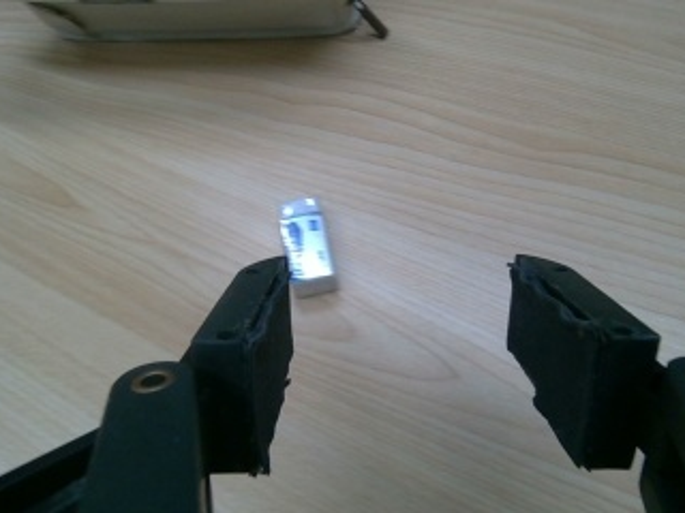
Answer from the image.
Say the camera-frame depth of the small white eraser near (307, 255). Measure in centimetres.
18.3

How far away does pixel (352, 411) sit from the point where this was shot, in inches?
6.2

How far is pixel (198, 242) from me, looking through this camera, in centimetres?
20.8

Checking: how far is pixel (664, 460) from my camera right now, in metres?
0.062

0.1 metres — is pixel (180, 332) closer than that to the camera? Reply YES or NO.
NO

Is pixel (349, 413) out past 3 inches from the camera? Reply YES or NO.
YES

